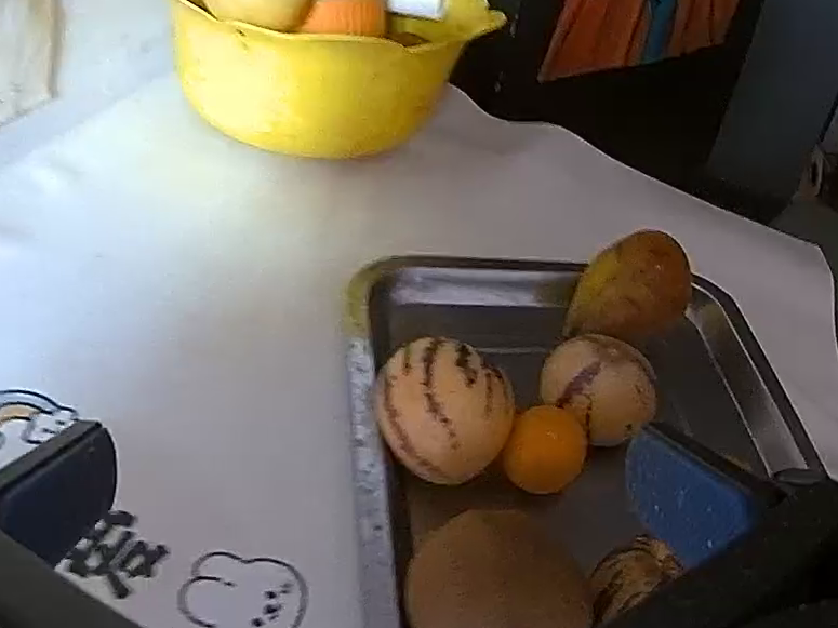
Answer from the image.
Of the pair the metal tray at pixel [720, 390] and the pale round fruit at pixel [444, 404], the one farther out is the metal tray.
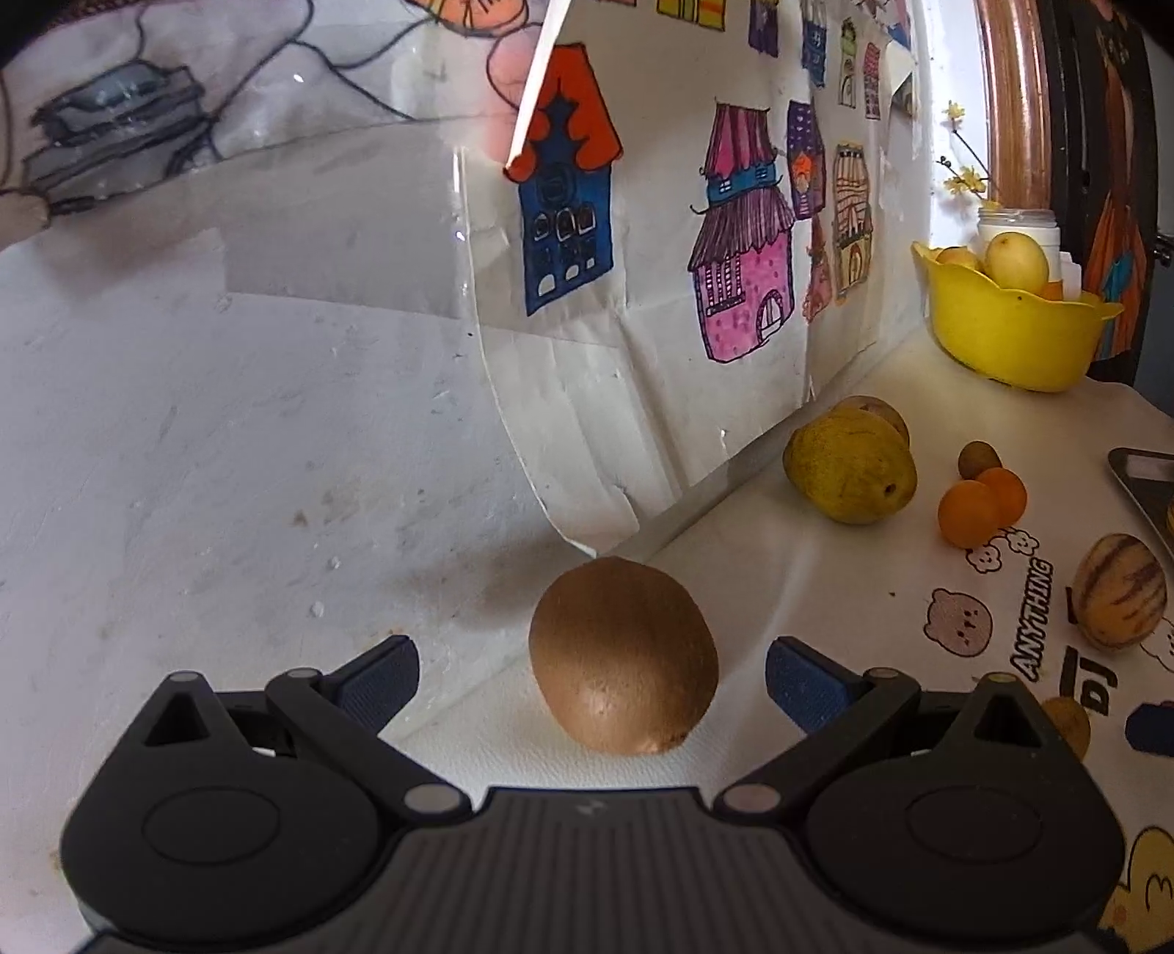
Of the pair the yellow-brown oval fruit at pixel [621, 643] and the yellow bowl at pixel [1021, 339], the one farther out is the yellow bowl.
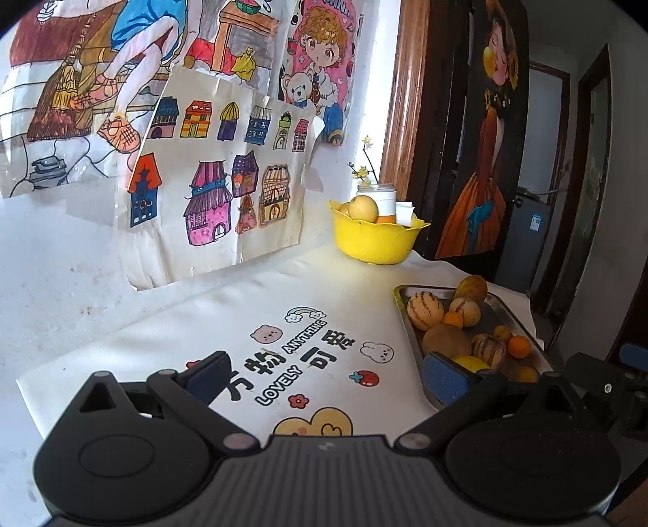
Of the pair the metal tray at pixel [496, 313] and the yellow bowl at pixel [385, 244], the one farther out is the yellow bowl.
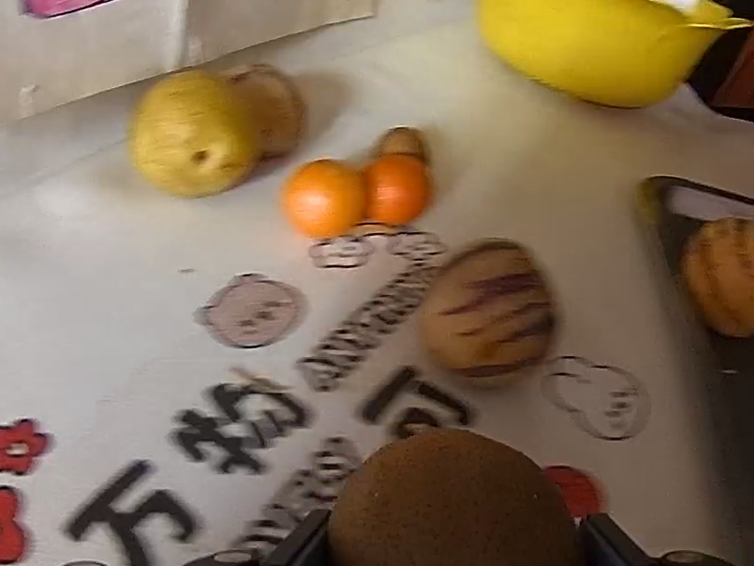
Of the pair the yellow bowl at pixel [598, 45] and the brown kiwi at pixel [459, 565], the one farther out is the yellow bowl.
